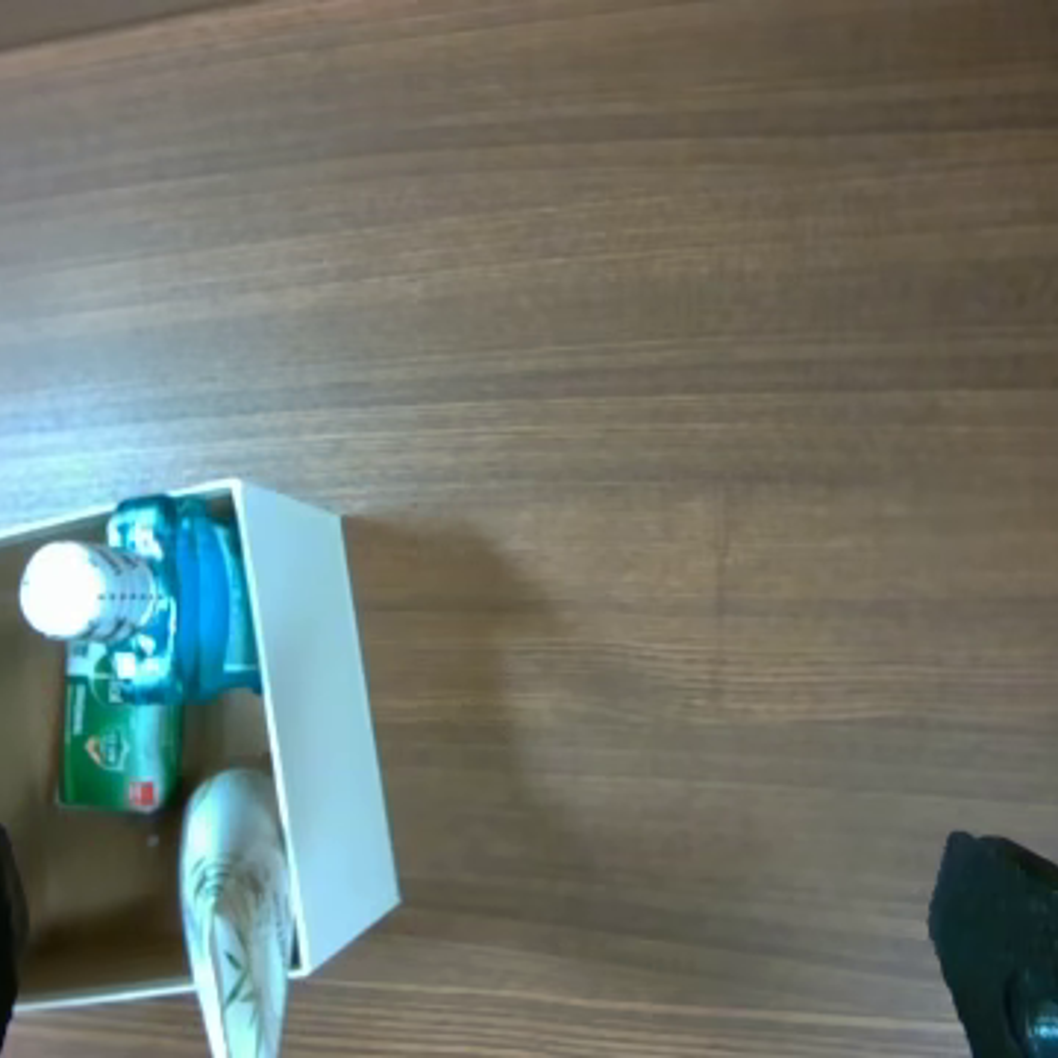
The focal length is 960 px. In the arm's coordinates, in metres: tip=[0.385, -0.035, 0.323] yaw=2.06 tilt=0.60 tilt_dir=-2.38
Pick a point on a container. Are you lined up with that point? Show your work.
Container: at (330, 736)
Spot straight below the gripper: (642, 714)
Error right in the picture: about -0.127 m
Error up in the picture: about -0.008 m
Picture right, in the arm's axes = (cos(yaw), sin(yaw)) = (cos(2.06), sin(2.06)) = (-0.470, 0.883)
Picture up, in the arm's axes = (-sin(yaw), cos(yaw)) = (-0.883, -0.470)
Move = error right * picture right + error up * picture up = -0.127 * (-0.470, 0.883) + (-0.008) * (-0.883, -0.470) = (0.067, -0.108) m
Goal = tip + move = (0.385, -0.035) + (0.067, -0.108) = (0.452, -0.143) m
Length of the move = sqrt(0.067^2 + (-0.108)^2) = 0.127 m
Lined up (within 0.02 m)? 0.127 >= 0.02, so no
